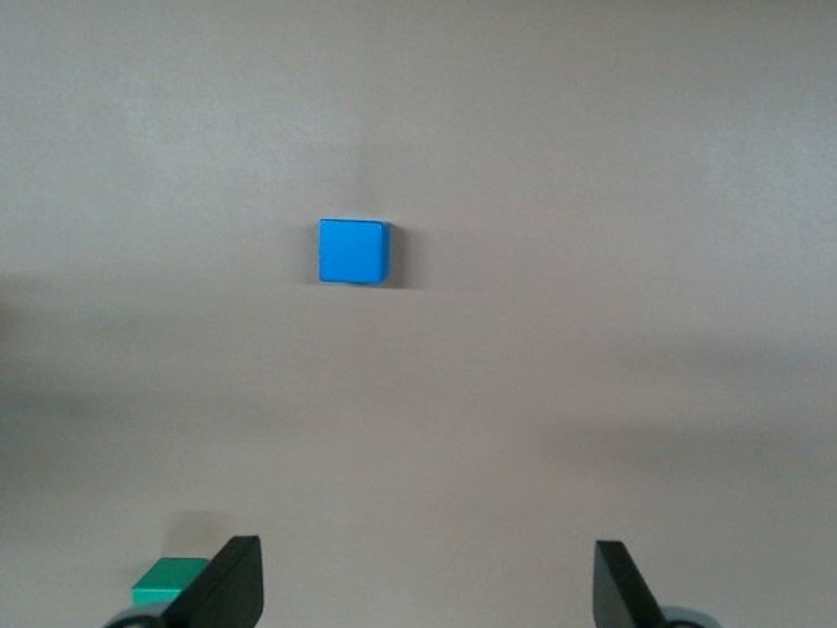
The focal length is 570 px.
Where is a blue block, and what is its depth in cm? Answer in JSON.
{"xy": [354, 253], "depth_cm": 44.0}
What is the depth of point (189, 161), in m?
0.478
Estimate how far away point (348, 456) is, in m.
0.532
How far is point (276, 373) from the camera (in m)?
0.516
